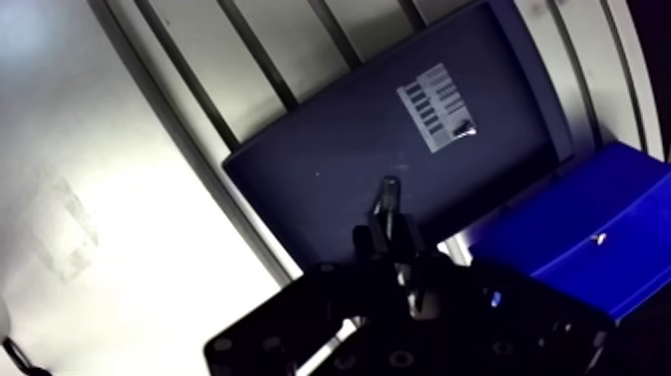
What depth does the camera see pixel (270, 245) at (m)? It's roughly 0.286 meters from the lens.
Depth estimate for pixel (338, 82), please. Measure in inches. Depth: 8.7 inches.
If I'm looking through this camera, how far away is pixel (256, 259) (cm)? I'd say 28.0 centimeters.
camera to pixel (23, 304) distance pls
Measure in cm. Approximately 31.9 centimeters.
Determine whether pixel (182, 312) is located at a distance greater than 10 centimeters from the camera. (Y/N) Y
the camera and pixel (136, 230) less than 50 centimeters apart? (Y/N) Y
